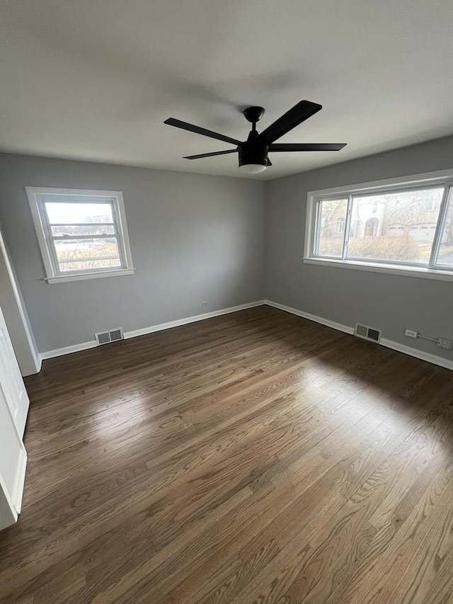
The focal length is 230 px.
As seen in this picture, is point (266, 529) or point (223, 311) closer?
point (266, 529)

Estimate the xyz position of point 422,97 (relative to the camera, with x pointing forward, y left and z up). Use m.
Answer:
(1.59, -1.34, 1.40)

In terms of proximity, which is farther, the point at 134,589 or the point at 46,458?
the point at 46,458

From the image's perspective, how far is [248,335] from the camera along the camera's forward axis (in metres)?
3.57

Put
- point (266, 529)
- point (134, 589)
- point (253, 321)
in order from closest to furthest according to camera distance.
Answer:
point (134, 589)
point (266, 529)
point (253, 321)

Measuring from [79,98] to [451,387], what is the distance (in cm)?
391

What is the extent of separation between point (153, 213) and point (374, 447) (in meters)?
3.61

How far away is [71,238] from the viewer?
9.81 ft

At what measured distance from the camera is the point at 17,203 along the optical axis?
2602 mm

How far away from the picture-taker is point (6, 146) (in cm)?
225

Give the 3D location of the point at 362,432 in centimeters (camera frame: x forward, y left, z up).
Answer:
(185, -108, -103)

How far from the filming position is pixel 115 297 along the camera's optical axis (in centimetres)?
338

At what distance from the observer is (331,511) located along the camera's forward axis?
4.41ft

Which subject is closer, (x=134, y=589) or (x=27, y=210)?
(x=134, y=589)

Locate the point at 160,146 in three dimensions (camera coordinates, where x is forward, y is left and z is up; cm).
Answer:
(242, 69, 161)

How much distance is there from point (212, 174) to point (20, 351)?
138 inches

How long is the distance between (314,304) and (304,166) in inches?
82.8

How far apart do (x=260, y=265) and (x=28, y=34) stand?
4096 mm

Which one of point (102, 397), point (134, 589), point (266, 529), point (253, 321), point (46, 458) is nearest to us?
point (134, 589)

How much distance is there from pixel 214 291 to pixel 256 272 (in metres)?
1.03

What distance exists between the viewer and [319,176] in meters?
3.50

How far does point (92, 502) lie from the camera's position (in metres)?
1.42

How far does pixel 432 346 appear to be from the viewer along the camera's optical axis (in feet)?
8.77
